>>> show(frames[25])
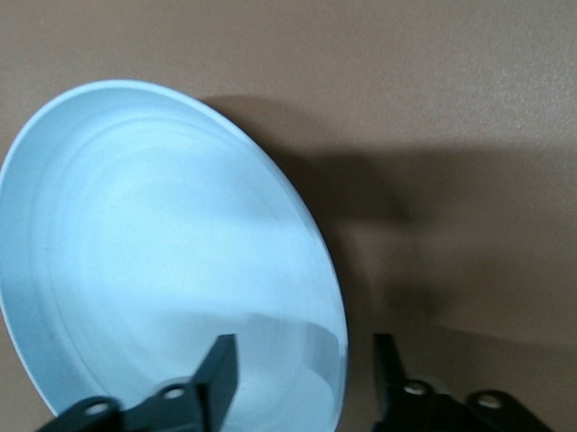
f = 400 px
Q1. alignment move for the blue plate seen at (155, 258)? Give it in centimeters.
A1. Move the gripper 7.6 cm to the left and 3.1 cm up.

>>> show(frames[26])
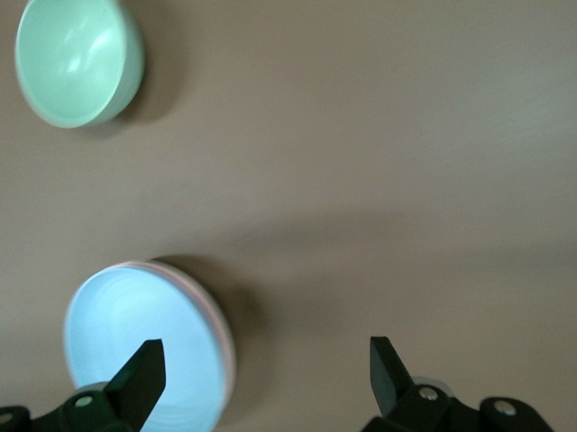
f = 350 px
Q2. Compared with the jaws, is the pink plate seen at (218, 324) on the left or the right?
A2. I'd say left.

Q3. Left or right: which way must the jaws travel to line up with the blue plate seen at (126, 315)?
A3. Pretty sure it's left.

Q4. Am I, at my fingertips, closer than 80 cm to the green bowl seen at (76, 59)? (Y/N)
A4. Y

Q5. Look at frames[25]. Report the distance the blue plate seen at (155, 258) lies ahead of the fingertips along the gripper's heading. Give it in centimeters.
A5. I'd say 3.8 cm.

